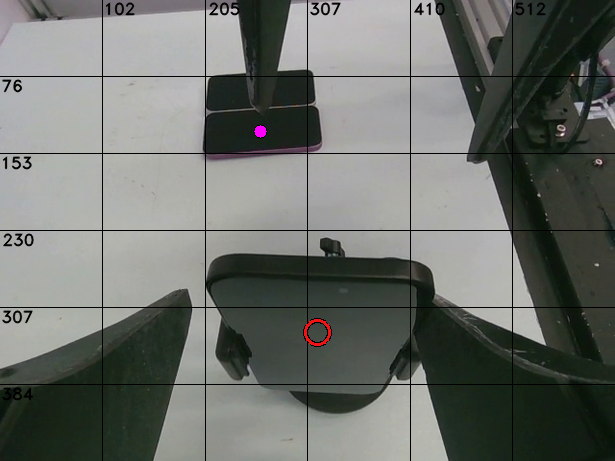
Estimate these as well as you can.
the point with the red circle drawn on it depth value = 0.15 m
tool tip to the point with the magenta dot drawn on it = 0.35 m
